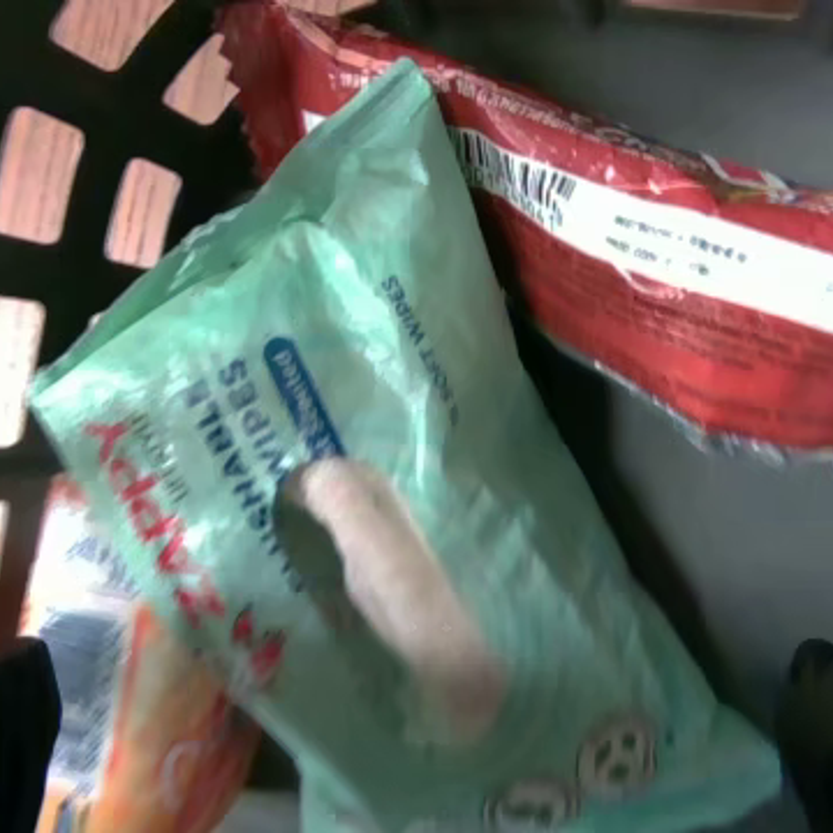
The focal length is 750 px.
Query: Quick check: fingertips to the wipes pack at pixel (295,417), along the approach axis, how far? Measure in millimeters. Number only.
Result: 21
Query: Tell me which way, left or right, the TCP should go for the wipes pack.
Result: left
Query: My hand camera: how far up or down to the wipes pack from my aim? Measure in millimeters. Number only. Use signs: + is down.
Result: -27
